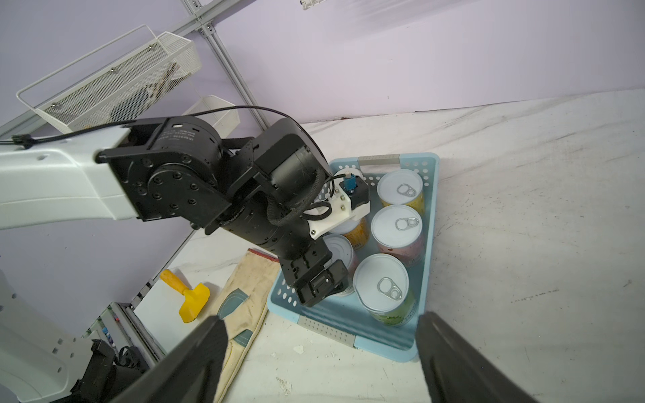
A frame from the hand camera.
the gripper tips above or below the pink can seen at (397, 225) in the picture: below
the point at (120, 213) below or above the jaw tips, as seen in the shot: above
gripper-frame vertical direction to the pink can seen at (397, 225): down
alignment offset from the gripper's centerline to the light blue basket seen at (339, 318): right by 3.0 cm and down by 23.2 cm
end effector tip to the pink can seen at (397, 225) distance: 27.9 cm
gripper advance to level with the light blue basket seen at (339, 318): 17.8 cm
